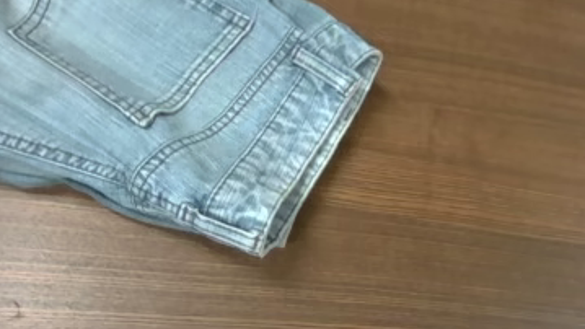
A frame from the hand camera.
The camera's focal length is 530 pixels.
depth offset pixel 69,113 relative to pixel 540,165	-7 cm
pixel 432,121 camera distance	42 cm
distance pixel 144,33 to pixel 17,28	8 cm
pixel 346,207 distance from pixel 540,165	17 cm
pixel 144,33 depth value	39 cm
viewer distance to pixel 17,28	37 cm
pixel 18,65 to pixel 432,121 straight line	29 cm
